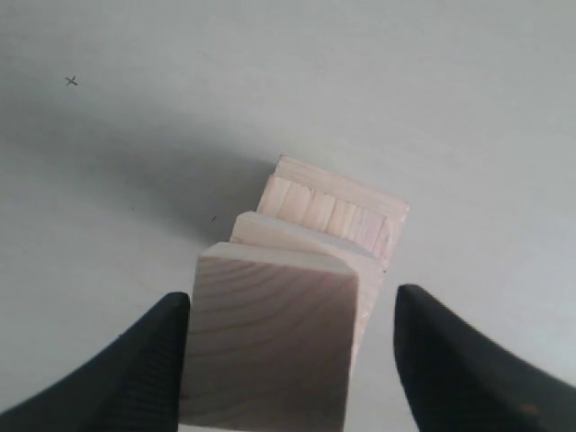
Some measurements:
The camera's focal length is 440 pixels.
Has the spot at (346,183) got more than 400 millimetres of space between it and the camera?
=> no
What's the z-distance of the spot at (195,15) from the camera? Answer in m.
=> 0.332
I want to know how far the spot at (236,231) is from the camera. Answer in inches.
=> 5.8
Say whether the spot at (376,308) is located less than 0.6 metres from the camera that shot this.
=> yes
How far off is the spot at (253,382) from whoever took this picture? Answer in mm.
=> 100
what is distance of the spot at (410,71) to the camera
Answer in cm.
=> 33.1
